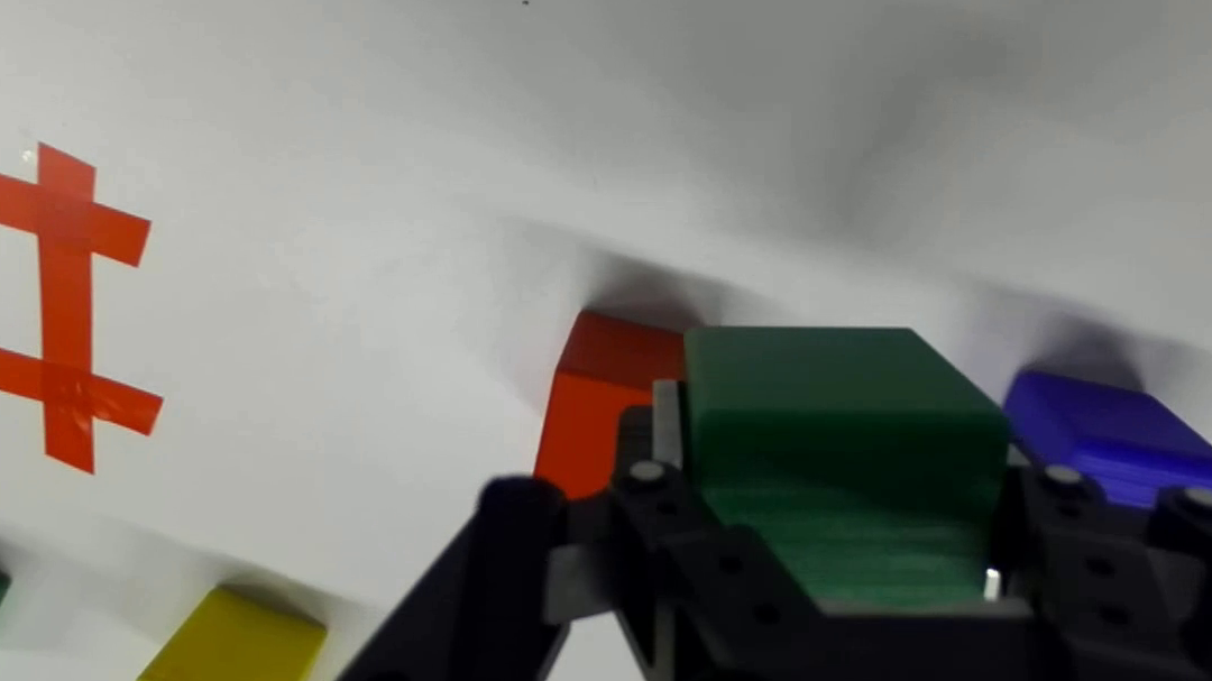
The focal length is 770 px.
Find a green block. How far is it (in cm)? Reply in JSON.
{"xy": [847, 433], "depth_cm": 12.9}
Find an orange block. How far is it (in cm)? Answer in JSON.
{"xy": [623, 355], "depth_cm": 23.9}
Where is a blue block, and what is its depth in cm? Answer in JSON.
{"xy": [1096, 428], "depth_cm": 23.0}
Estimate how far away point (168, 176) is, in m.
0.251
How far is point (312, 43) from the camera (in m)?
0.234
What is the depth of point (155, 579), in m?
0.317
